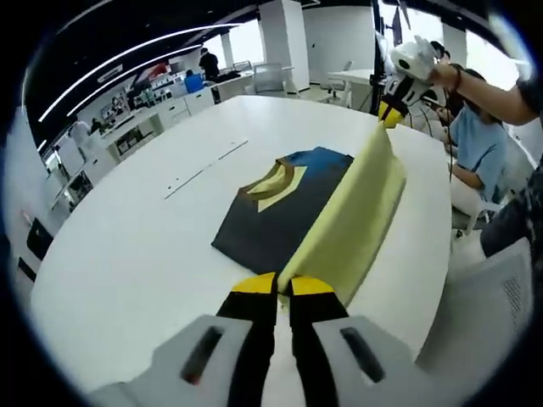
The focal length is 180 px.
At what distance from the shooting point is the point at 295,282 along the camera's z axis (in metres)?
0.10

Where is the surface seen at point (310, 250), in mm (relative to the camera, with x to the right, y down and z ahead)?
(23, 38, 129)

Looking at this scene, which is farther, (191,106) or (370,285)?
(191,106)

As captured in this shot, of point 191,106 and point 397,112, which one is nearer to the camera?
point 397,112

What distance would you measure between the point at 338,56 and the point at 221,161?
5.09 m

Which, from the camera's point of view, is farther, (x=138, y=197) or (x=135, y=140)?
(x=135, y=140)

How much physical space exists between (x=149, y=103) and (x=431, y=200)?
577.7 cm

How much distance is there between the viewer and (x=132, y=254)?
27.4cm

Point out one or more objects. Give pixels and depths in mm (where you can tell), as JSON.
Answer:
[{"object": "white table", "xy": [127, 253]}, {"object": "mesh chair", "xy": [501, 297]}, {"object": "yellow collar", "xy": [294, 182], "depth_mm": 357}]

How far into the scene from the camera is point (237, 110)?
77.5cm

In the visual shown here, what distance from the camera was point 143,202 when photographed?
387mm

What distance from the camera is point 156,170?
489mm

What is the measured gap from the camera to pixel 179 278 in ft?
0.79

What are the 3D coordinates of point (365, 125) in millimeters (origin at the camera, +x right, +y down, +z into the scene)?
(300, -260, 538)

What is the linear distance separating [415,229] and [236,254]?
1.018ft

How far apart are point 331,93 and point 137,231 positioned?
349.2 cm

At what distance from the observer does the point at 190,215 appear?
13.18 inches

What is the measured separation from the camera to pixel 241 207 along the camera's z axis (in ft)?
1.08
